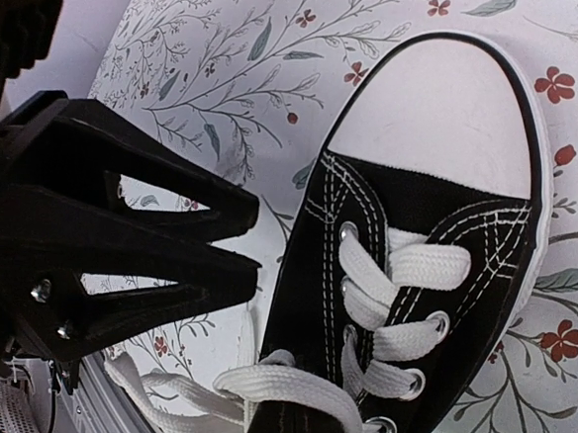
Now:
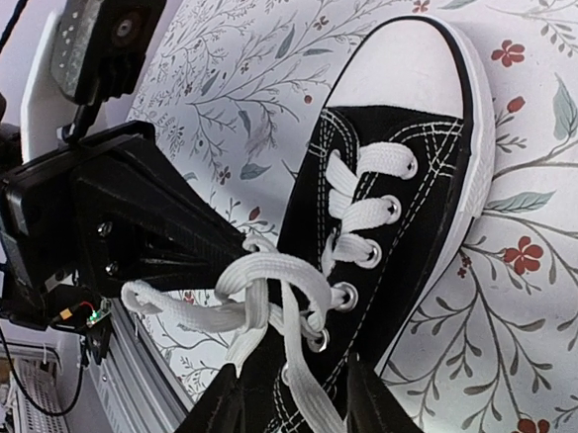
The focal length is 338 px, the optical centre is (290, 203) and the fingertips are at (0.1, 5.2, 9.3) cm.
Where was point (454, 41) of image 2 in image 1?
[519, 82]
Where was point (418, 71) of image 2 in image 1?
[476, 128]
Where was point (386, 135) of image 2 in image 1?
[432, 223]
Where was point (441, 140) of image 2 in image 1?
[505, 233]
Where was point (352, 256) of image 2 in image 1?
[389, 392]
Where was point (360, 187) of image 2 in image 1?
[400, 302]
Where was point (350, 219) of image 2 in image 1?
[386, 345]
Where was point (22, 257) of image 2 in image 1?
out of view
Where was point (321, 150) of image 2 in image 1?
[326, 214]
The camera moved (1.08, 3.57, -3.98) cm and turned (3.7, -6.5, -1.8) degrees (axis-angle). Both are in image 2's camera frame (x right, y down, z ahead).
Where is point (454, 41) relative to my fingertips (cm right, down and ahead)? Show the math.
Match in image 1: (519, 82)
Lens distortion: too large to triangulate
Depth by eye ≈ 11.1 cm
Right of the camera ≈ 6.4 cm
Down from the camera ≈ -6.4 cm
From the fingertips = (right, down, depth) - fingertips = (6.4, -6.4, 11.1) - (0.1, 5.2, 9.3) = (6.3, -11.6, 1.8) cm
Between the fingers? no
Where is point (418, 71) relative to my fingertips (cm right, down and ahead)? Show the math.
Match in image 1: (476, 128)
Lens distortion: large, but it has little effect on this depth
Corrected for the turn = (476, 128) rotated by (-3.7, 6.5, 1.8) degrees = (529, 153)
Parallax in x = 529 - 418 = 111 px
Pixels from centre = 529 - 290 = 239 px
Depth = (focal length · move right - pixels from centre · move ahead) / parallax = (338 · 1.08 - 239 · (-3.98)) / 111 = (365.04 - (-951.22)) / 111 = 1316.26 / 111 = 11.9 cm
Right of the camera ≈ 5.0 cm
Down from the camera ≈ -5.2 cm
From the fingertips = (right, down, depth) - fingertips = (5.0, -5.2, 11.9) - (0.1, 5.2, 9.3) = (4.9, -10.4, 2.6) cm
Between the fingers? no
